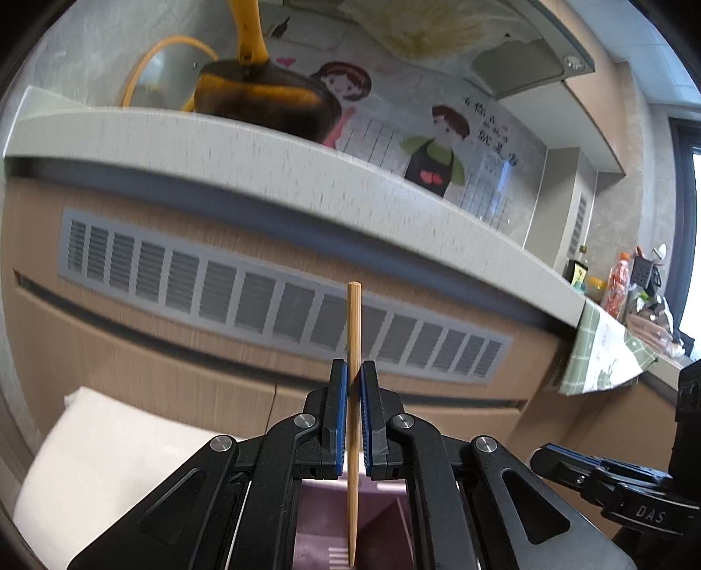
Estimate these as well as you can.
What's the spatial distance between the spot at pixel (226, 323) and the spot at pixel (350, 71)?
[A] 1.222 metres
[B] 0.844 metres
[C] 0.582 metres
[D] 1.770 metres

B

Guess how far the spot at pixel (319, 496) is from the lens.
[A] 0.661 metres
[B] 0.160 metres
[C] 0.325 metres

B

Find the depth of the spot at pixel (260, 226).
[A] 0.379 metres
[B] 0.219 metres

B

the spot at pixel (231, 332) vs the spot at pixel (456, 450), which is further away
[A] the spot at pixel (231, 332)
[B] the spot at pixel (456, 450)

A

